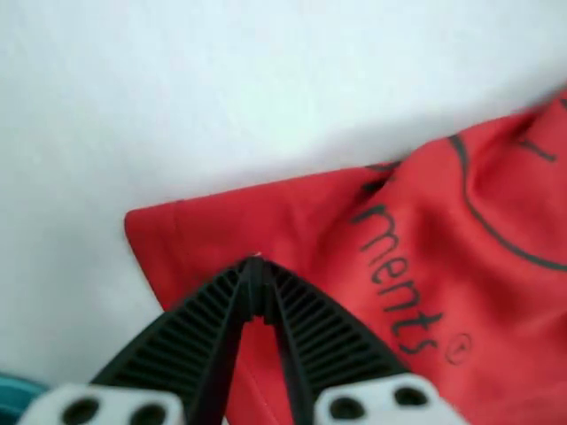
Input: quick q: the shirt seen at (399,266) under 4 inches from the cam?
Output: no
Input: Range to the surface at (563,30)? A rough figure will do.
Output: 5 inches
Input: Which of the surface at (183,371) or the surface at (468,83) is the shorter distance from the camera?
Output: the surface at (183,371)
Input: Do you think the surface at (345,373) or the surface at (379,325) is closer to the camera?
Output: the surface at (345,373)
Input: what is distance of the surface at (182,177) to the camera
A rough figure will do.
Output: 5 inches
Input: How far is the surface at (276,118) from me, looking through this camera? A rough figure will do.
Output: 5 inches
